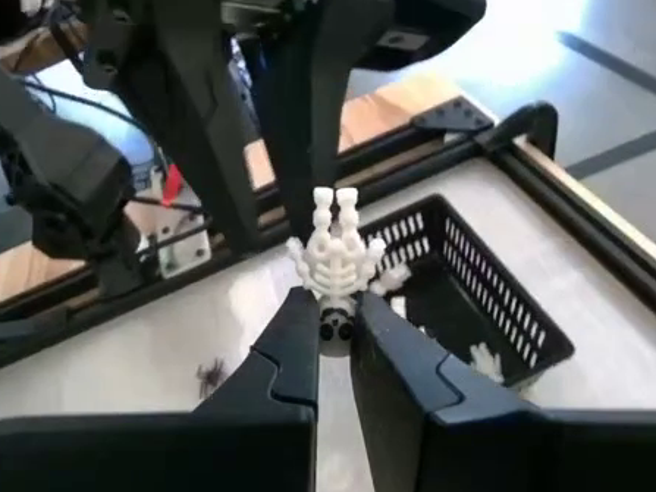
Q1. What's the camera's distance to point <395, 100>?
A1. 563 mm.

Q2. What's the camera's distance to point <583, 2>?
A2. 2243 mm.

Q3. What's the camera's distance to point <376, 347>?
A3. 82 mm.

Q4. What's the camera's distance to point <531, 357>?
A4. 309 mm.

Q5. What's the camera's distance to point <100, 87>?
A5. 147 mm.

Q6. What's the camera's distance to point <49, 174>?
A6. 339 mm.

